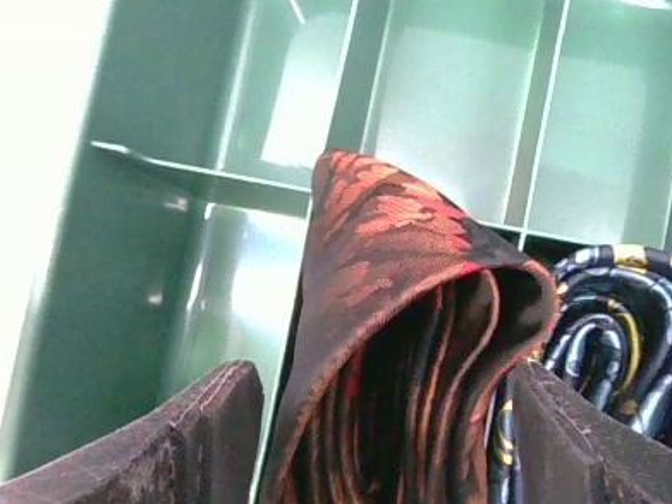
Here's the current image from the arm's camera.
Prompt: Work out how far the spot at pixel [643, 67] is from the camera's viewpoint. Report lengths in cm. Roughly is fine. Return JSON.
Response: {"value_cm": 25}

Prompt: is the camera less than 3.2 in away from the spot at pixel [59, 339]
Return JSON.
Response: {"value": false}

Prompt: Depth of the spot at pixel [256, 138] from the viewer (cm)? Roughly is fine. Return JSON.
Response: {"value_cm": 26}

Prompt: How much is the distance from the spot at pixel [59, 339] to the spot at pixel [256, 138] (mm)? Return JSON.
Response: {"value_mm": 108}

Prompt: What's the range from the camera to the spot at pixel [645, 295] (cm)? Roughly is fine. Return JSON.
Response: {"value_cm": 18}

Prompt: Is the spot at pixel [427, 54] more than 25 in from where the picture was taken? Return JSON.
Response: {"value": false}

